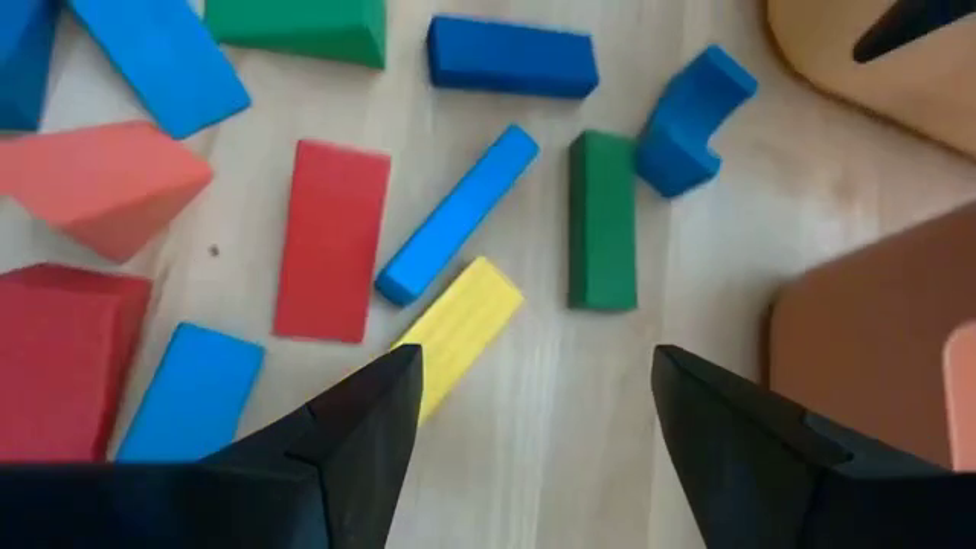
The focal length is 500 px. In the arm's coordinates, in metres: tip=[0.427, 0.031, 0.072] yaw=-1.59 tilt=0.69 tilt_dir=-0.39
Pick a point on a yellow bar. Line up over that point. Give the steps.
Yellow bar: at (462, 331)
Where the gripper would land: (469, 378)
Error right in the picture ≈ -0.003 m
Error up in the picture ≈ 0.015 m
Picture right, in the arm's axes = (cos(yaw), sin(yaw)) = (cos(-1.59), sin(-1.59)) = (-0.019, -1.000)
Picture up, in the arm's axes = (-sin(yaw), cos(yaw)) = (1.000, -0.019)
Move = error right × picture right + error up × picture up = -0.003 × (-0.019, -1.000) + 0.015 × (1.000, -0.019) = (0.015, 0.003) m
Goal = tip + move = (0.427, 0.031) + (0.015, 0.003) = (0.442, 0.034) m
Length of the move = √(0.015² + 0.003²) = 0.015 m
Lined up already (within 0.02 m)? 0.015 < 0.02, so yes
